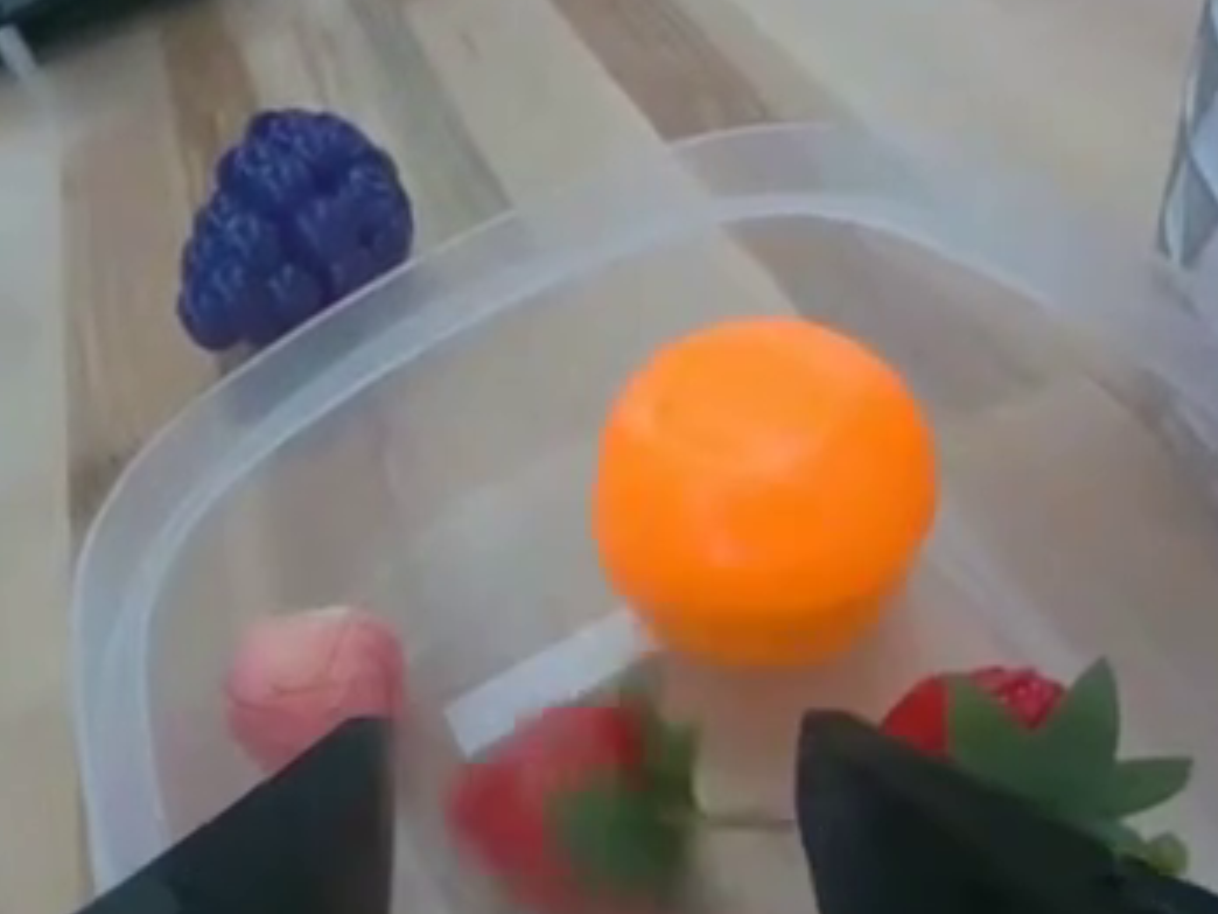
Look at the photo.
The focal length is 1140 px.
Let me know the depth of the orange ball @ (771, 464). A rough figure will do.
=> approx. 16 centimetres
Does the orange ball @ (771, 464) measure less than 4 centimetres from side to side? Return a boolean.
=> false
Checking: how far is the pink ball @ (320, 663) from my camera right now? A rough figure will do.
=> approx. 19 centimetres
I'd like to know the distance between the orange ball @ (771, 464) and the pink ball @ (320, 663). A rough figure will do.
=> approx. 8 centimetres
